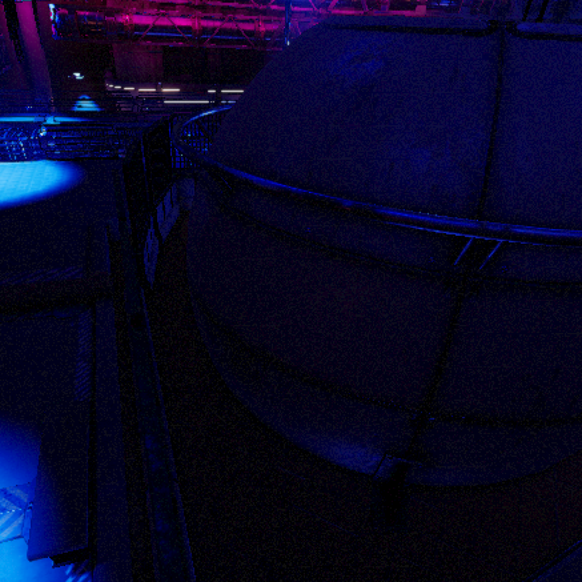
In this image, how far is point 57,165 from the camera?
15.8 m

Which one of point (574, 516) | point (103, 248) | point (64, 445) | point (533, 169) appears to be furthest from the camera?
point (103, 248)

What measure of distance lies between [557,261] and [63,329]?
8203 millimetres

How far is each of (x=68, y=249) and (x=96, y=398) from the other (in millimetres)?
4860

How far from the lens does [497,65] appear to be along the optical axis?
4382 mm

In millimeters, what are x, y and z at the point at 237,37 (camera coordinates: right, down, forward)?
(-4368, -19682, 36130)

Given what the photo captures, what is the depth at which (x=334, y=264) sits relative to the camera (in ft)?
14.5

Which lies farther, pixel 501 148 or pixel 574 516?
pixel 574 516

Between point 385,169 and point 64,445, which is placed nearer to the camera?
point 385,169

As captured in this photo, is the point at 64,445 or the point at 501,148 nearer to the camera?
the point at 501,148

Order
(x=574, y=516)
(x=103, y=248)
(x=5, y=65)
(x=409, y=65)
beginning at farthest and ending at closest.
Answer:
(x=5, y=65)
(x=103, y=248)
(x=574, y=516)
(x=409, y=65)

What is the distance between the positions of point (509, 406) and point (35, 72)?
50.6m

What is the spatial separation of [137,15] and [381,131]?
36.2m

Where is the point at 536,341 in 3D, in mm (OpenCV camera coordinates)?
(2313, 510, 4193)

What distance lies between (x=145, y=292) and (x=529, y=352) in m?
7.64

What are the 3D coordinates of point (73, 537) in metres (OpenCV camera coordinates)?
(-2.29, 2.60, 4.07)

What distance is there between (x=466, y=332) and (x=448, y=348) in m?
0.22

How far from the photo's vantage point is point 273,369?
5154mm

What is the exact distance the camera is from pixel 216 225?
5.52 metres

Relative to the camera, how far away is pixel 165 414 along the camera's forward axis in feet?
19.7

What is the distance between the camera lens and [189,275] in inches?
260

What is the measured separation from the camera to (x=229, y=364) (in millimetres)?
5910

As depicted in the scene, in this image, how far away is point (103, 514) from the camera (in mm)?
4822
